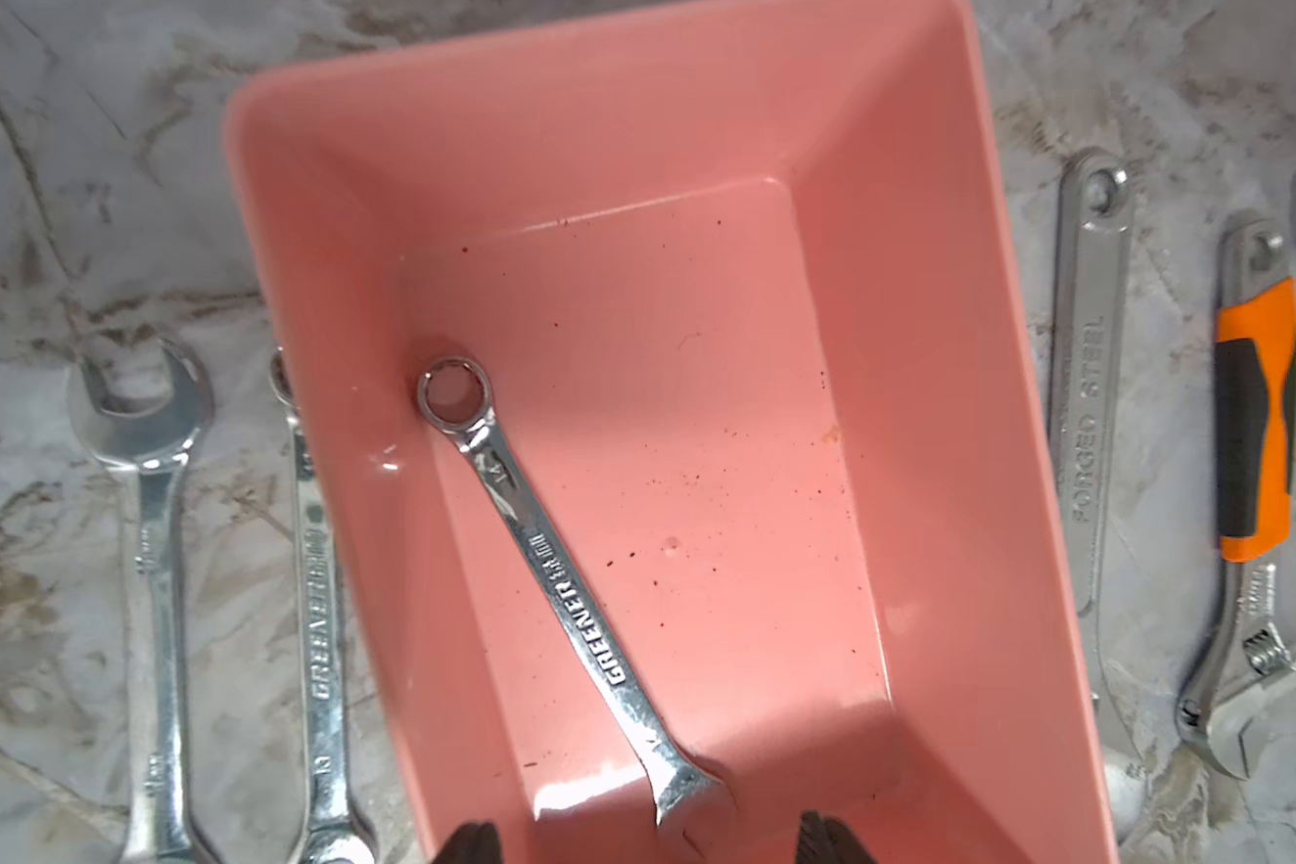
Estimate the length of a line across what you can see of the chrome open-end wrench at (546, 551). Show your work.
Actual size ≈ 16.4 cm
Endpoints: (438, 359), (696, 818)
Size in the image = √((696 - 438)² + (818 - 359)²) = 527 px
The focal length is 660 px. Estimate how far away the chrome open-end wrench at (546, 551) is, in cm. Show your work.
Depth = focal length · actual size / size in the image = 660 · 16.4 / 527 = 20.5 cm
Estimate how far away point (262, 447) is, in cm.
19.7
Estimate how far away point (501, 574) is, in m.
0.208
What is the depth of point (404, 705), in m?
0.129
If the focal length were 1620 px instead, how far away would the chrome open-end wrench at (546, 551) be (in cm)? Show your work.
Depth = focal length · actual size / size in the image = 1620 · 16.4 / 527 = 50.4 cm
